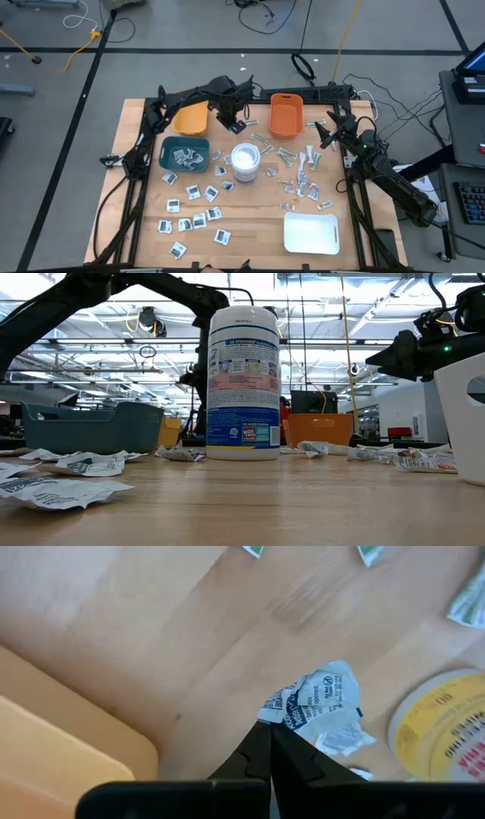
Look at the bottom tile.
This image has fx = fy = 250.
distance camera the crumpled white packet seen at (322, 698)
Options: 26.1 inches | 14.4 inches | 7.9 inches | 4.4 inches
4.4 inches
How far is the spot at (197, 614) from me, looking through this camera?
Options: 6.6 inches | 69.4 inches | 31.7 inches | 14.5 inches
6.6 inches
The spot at (57, 759) and the spot at (329, 759): which of them is farther from the lens?
Options: the spot at (329, 759) | the spot at (57, 759)
the spot at (57, 759)
Estimate the true distance between the spot at (80, 743) and the spot at (221, 772).
Options: 5.0 inches | 3.3 inches
5.0 inches
